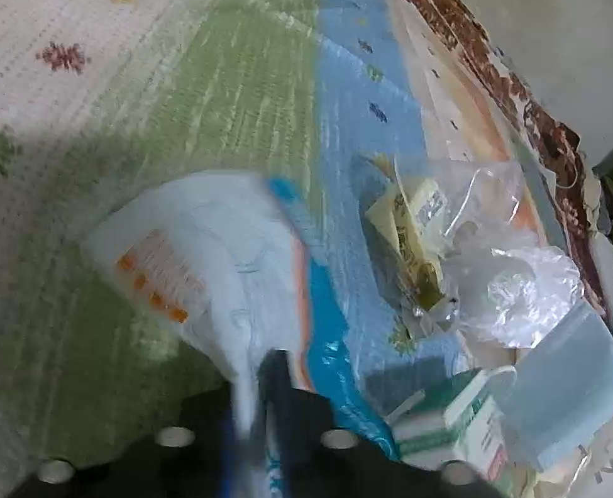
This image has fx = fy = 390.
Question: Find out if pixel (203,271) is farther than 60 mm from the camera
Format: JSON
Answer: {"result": true}

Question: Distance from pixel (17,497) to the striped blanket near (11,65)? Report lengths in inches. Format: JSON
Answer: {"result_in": 6.1}

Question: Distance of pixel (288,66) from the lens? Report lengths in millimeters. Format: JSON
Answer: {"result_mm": 243}

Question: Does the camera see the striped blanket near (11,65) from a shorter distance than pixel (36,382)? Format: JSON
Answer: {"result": false}

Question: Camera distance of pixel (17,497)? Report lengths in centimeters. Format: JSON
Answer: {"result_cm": 4.6}

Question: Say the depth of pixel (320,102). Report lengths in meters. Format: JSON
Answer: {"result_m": 0.248}

